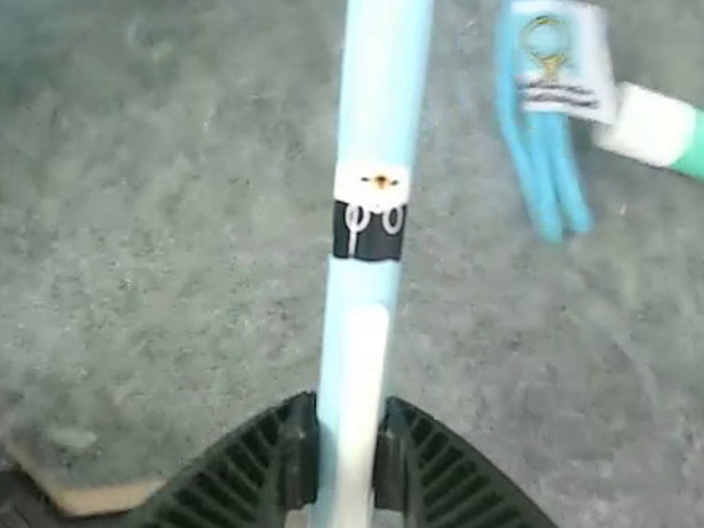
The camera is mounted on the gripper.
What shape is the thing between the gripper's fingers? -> Long, thin and stick-like
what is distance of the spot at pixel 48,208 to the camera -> 8.9 inches
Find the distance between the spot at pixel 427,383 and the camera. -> 9.2 inches
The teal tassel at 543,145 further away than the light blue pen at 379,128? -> yes
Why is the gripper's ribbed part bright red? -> The gripper's ribbed part isn't red; it's dark, close to black.
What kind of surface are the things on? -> They are on a mottled grey surface.
